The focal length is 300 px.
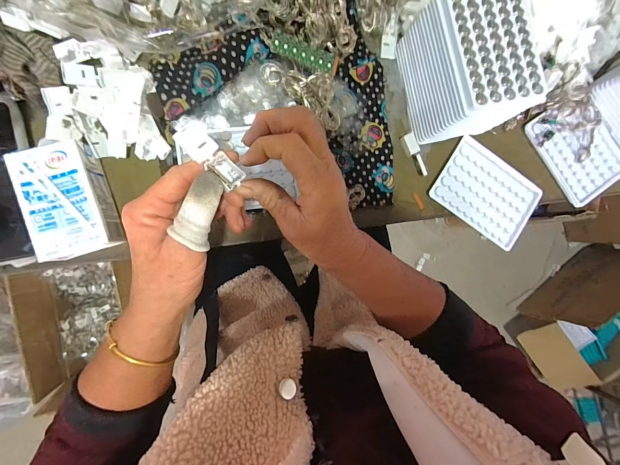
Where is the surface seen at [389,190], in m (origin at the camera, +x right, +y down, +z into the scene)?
(0.098, -0.052, 0.368)

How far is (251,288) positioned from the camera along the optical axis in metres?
0.481

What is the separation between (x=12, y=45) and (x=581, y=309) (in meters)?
1.389

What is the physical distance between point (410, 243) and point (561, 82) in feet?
2.546

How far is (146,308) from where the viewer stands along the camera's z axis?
0.222 m

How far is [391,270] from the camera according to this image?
0.279m

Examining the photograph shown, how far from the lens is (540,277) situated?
3.772 ft

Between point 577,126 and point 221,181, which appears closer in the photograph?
point 221,181

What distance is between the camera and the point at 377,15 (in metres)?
0.351

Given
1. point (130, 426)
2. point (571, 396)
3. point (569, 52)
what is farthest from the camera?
point (571, 396)

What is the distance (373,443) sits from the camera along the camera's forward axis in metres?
0.207

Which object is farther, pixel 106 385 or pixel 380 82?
pixel 380 82

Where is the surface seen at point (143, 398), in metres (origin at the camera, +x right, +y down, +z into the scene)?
(-0.140, 0.139, 0.253)

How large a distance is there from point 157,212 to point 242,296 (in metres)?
0.284

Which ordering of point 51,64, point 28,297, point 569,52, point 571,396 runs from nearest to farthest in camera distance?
point 51,64 → point 569,52 → point 28,297 → point 571,396

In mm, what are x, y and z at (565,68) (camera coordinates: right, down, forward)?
(316, -203, 371)

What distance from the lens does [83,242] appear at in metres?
0.294

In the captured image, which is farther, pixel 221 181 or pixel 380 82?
pixel 380 82

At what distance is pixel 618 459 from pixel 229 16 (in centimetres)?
166.8

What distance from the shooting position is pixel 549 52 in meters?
0.367

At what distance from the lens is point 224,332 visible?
412 millimetres

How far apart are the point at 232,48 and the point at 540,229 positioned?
1.387 meters

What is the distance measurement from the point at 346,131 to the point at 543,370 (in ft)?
3.959
